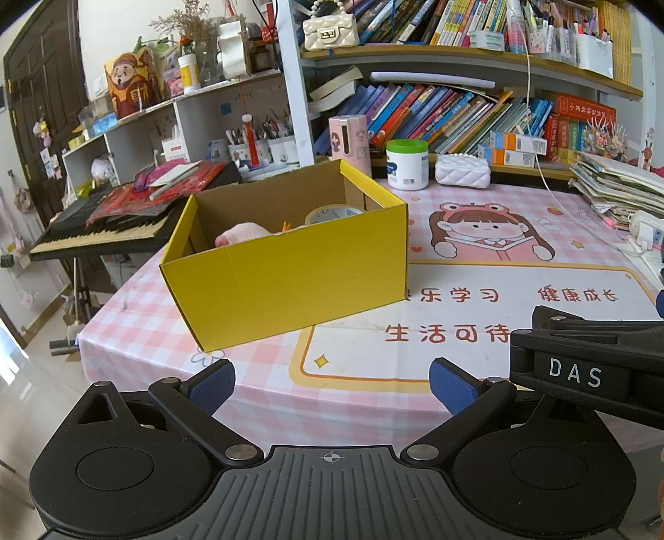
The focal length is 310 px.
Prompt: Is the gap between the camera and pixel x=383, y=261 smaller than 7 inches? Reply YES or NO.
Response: NO.

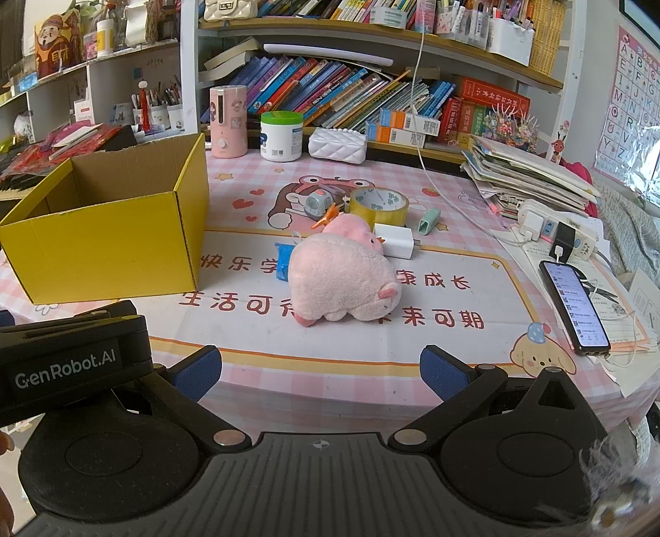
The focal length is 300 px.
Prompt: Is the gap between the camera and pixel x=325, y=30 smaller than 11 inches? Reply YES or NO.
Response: NO.

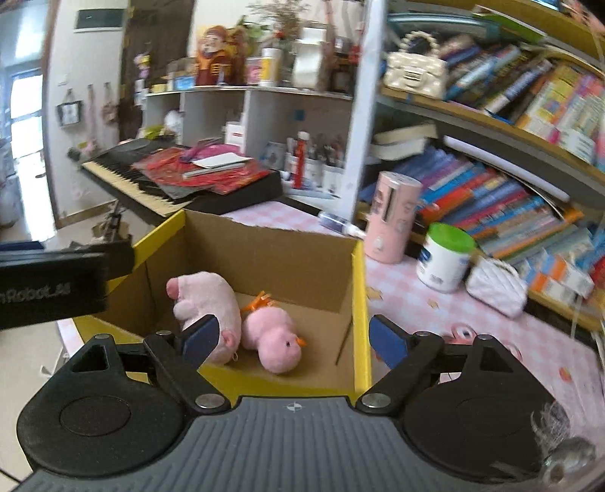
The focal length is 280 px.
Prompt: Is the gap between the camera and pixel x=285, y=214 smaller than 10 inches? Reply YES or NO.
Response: NO.

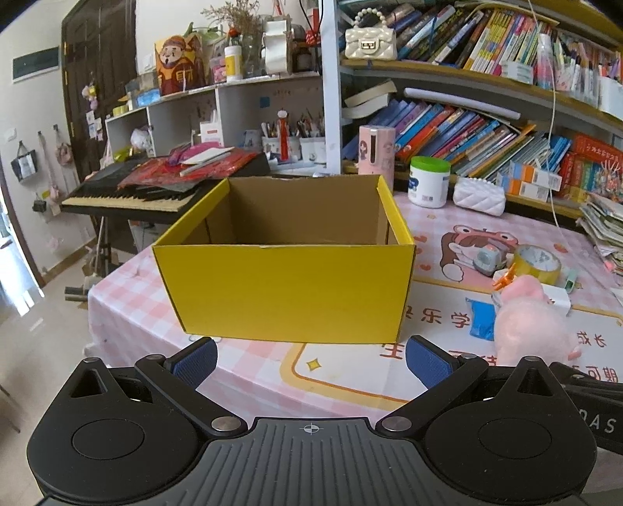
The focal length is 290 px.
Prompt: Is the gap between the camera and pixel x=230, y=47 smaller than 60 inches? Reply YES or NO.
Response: YES.

